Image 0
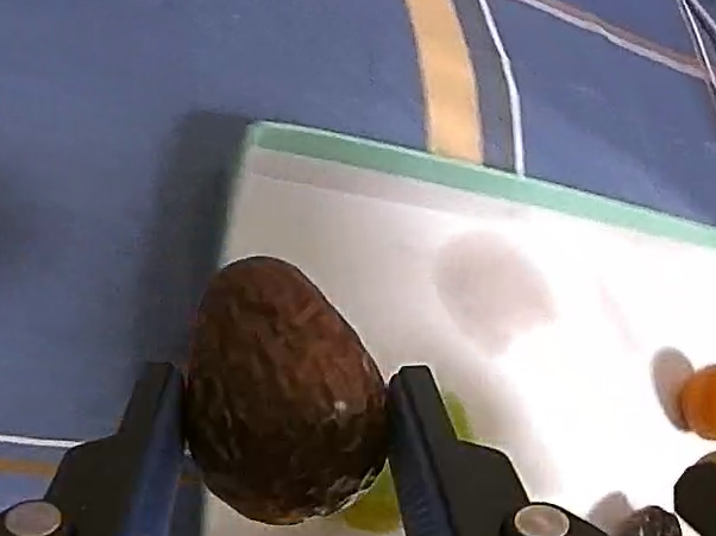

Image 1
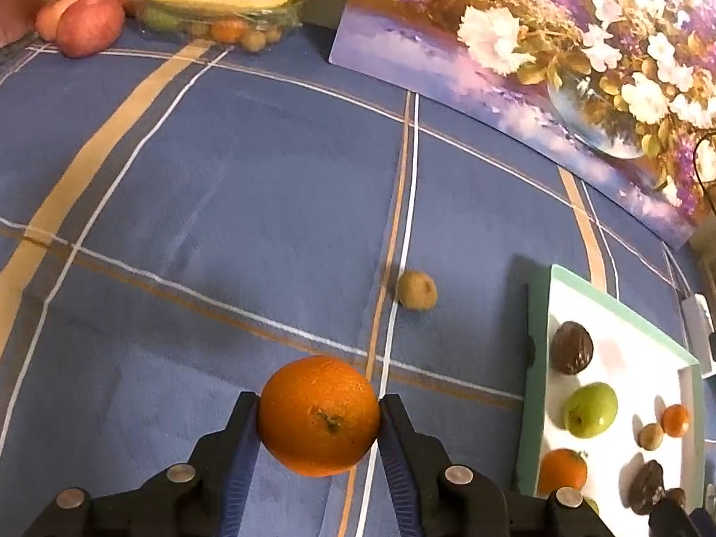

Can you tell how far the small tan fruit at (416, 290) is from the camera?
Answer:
21 centimeters
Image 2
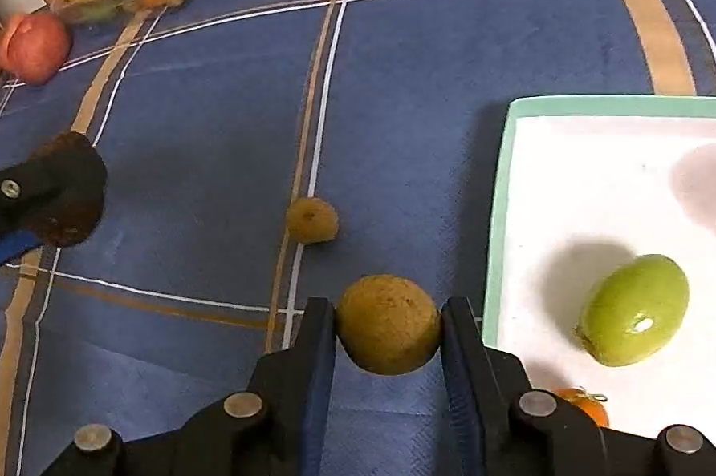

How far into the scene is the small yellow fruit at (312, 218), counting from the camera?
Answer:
24 centimeters
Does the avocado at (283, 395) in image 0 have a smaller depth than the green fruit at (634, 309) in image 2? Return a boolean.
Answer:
true
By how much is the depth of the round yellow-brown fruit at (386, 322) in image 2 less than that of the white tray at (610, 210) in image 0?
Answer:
17 centimeters
